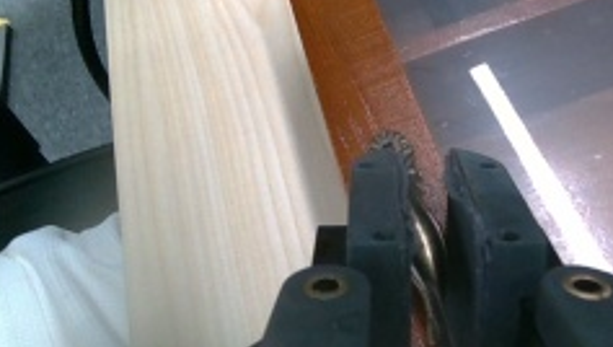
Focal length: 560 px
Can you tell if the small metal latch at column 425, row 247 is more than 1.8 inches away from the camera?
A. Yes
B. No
A
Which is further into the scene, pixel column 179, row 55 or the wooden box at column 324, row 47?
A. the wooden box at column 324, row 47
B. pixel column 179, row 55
B
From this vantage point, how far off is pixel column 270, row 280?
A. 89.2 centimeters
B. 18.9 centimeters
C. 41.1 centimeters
B
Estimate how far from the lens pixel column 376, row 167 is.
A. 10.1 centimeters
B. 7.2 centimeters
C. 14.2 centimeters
A
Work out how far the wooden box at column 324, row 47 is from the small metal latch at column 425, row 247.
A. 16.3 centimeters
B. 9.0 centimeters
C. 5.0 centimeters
B
